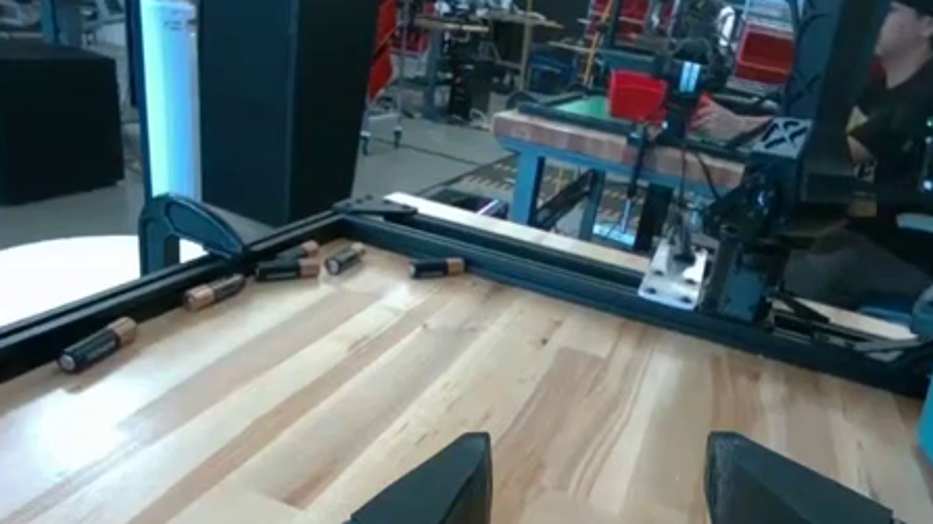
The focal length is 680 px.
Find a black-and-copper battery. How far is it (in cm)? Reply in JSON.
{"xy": [424, 268], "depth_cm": 57.9}
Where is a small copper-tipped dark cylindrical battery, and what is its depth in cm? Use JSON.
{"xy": [94, 349], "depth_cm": 37.2}
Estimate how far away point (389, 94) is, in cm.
517.1
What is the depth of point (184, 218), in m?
0.50
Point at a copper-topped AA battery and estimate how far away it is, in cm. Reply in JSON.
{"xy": [276, 270], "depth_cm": 51.6}
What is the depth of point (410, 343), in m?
0.47
